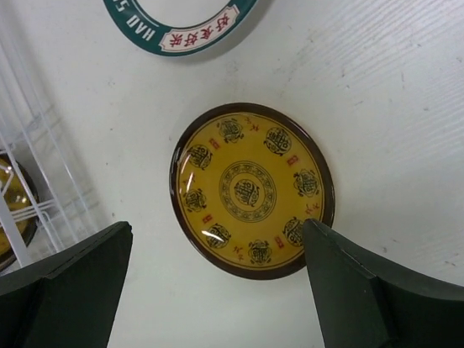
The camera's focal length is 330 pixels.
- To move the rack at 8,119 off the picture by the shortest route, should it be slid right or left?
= left
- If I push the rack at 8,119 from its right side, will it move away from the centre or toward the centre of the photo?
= away from the centre
